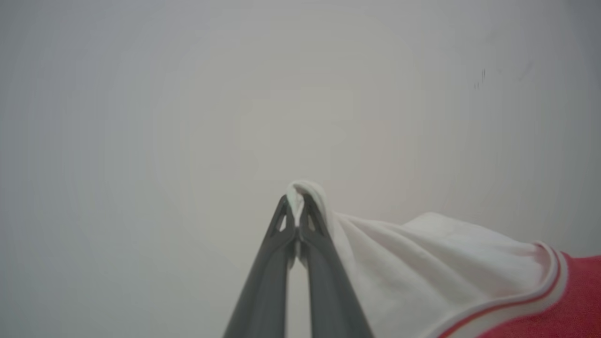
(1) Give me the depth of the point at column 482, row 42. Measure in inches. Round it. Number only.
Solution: 13
